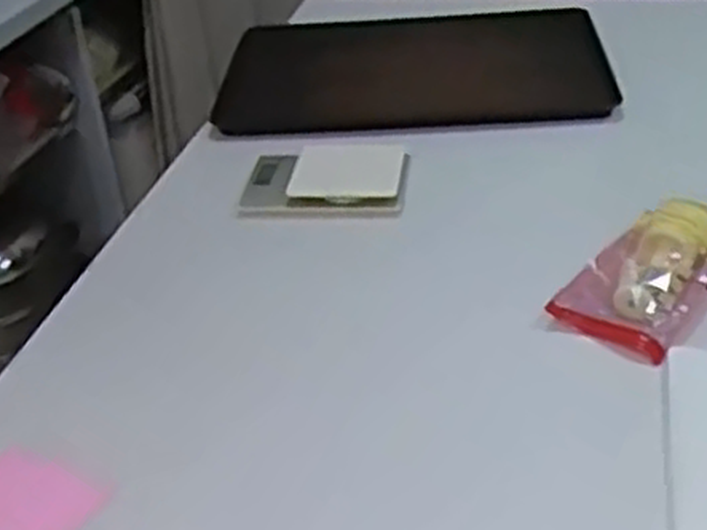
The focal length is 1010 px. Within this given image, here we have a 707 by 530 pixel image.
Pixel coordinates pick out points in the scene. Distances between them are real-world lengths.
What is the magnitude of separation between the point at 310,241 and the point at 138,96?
1426mm

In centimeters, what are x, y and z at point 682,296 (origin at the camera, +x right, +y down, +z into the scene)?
(33.9, 3.2, 102.9)

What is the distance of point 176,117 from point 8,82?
69.9 centimetres

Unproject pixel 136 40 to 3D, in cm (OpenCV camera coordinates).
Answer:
(-53.3, -55.1, 248.8)

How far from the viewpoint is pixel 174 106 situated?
8.938 feet

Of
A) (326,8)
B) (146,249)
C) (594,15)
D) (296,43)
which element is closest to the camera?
(146,249)

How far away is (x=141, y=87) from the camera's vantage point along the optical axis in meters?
2.56

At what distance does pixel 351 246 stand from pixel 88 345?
1.200 feet

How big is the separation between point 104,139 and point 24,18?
39.6 cm

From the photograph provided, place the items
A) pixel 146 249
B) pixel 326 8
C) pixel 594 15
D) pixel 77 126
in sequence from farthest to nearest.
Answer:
pixel 77 126
pixel 326 8
pixel 594 15
pixel 146 249

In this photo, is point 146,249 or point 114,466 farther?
point 146,249

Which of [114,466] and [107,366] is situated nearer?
[114,466]

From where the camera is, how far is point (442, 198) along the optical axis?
1338 millimetres

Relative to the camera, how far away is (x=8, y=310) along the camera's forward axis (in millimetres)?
2256

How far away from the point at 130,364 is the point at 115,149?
1.61m

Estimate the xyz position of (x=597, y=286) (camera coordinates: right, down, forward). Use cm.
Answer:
(26.1, 2.3, 107.0)

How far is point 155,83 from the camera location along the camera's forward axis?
8.594 feet

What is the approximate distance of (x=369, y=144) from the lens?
137.5 centimetres

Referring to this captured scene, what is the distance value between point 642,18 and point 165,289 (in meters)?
1.04

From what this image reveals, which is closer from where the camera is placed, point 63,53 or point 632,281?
point 632,281

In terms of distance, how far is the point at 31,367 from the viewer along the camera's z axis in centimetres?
107.2

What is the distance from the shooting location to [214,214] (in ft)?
4.27

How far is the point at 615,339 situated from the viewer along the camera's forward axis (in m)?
1.02
